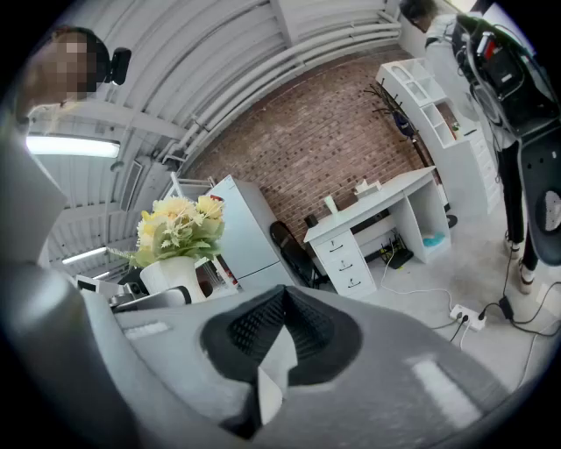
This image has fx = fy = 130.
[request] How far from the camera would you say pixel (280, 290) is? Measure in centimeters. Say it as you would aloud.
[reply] Ten centimetres
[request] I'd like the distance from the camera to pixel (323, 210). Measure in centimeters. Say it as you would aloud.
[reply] One hundred fifty-five centimetres
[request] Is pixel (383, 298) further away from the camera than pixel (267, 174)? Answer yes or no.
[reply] No
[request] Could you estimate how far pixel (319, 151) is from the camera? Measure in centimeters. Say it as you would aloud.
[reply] One hundred forty-three centimetres
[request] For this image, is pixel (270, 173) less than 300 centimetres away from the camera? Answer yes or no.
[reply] Yes
